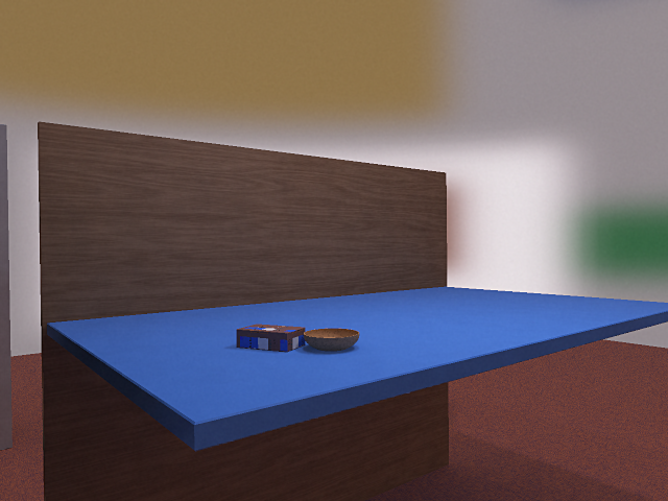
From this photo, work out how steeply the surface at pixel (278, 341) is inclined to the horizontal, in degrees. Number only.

90

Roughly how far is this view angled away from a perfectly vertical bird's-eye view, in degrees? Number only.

89

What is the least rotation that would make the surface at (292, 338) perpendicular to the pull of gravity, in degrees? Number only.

90

